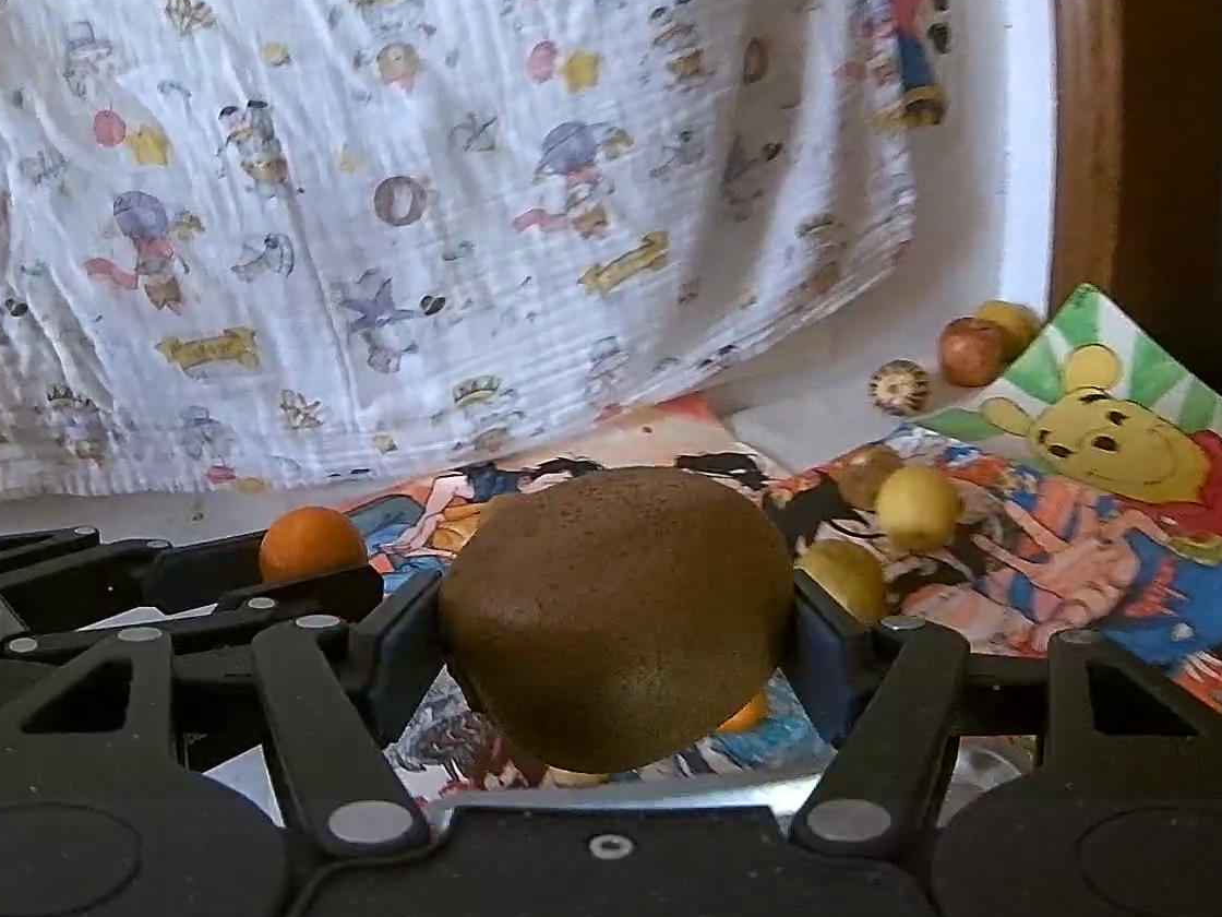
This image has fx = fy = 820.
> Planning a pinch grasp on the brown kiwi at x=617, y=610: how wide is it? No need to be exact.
2 inches
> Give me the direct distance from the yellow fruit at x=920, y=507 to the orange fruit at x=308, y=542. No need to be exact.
16 inches
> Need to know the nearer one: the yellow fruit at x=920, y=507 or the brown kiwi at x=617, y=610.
The brown kiwi
